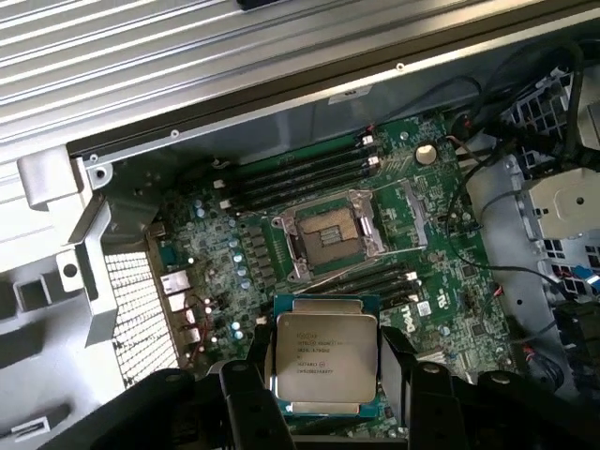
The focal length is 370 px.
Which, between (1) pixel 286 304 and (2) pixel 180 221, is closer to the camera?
(1) pixel 286 304

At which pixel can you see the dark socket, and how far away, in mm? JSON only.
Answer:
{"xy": [328, 235], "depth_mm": 366}

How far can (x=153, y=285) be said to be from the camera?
1.078ft

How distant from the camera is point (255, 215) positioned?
370 mm

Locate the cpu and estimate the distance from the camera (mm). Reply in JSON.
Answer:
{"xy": [323, 357], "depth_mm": 139}

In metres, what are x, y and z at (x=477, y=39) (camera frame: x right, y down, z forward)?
(0.106, -0.112, 0.216)

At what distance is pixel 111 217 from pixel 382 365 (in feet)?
0.623

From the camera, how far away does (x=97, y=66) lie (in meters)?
0.395

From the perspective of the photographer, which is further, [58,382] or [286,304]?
[58,382]

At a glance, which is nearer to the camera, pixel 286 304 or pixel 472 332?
pixel 286 304

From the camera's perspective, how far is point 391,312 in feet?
1.203

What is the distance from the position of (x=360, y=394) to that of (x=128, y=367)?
15.9 cm

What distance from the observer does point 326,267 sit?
0.366 m

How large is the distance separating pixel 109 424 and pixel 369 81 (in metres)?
0.209

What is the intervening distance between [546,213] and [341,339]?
0.233 meters

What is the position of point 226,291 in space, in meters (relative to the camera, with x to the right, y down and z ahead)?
(-0.073, 0.062, 0.369)

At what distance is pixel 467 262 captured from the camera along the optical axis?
353 millimetres

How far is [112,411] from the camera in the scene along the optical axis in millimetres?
82

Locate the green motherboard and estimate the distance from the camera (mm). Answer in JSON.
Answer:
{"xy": [450, 282], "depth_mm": 367}

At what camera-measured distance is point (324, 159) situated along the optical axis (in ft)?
1.212
